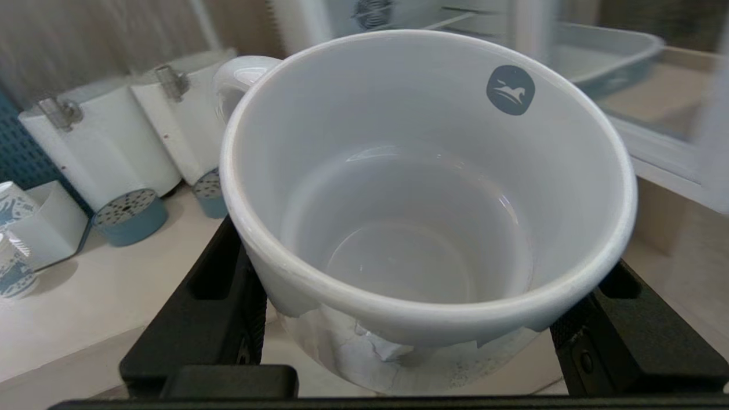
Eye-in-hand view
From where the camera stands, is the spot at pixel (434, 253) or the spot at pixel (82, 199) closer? the spot at pixel (434, 253)
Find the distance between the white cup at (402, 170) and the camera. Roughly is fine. 14 cm
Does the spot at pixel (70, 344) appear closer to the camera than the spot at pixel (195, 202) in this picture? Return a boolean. true
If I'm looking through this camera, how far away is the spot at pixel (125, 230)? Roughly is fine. 70 cm
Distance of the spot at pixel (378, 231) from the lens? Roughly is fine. 14 cm
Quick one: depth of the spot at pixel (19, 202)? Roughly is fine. 66 cm
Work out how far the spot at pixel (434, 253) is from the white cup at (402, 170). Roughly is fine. 3 cm
